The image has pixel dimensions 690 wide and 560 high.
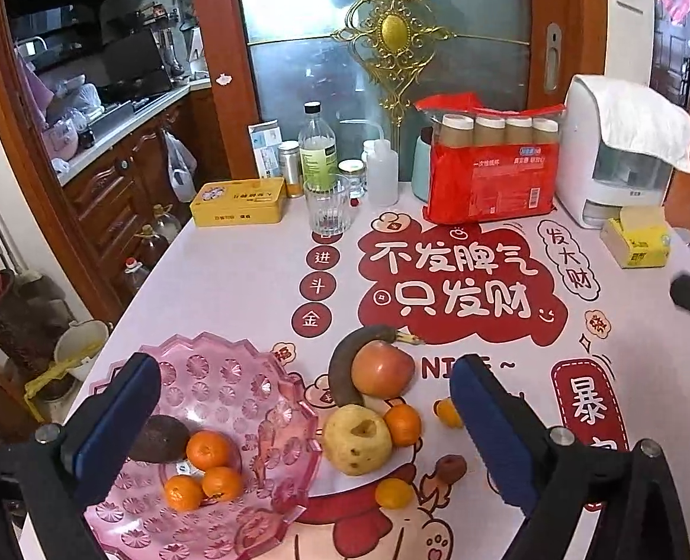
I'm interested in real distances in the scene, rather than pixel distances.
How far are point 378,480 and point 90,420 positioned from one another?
1.090 feet

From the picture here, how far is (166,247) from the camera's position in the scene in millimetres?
1559

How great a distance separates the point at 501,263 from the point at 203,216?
56.3 centimetres

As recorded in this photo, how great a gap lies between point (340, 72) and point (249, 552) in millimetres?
795

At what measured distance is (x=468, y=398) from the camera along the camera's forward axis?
0.105 meters

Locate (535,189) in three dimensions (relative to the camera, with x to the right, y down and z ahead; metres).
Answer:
(0.375, -0.166, 0.624)

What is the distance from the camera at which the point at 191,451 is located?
0.320 metres

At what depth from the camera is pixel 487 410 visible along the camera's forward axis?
0.093 metres

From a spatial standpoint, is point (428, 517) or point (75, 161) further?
point (75, 161)

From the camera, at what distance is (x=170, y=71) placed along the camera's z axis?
1.839 m

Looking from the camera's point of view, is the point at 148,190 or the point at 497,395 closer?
the point at 497,395

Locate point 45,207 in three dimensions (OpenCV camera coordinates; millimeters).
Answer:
(-982, -228, 888)

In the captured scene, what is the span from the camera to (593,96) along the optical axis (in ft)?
1.535

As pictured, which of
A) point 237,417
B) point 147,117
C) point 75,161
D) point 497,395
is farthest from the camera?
point 147,117

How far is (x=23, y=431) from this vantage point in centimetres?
86.8

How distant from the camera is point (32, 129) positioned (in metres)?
0.756

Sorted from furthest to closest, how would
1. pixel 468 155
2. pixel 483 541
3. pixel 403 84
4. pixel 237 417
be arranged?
pixel 403 84
pixel 468 155
pixel 237 417
pixel 483 541

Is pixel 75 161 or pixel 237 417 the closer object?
pixel 237 417

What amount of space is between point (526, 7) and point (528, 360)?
67.2cm

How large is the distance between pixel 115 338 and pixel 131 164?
51.86 inches

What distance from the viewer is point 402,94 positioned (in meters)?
0.684

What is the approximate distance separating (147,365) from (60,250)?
1.320 meters

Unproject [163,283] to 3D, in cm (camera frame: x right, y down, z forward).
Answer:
(-30.9, 1.0, 57.1)
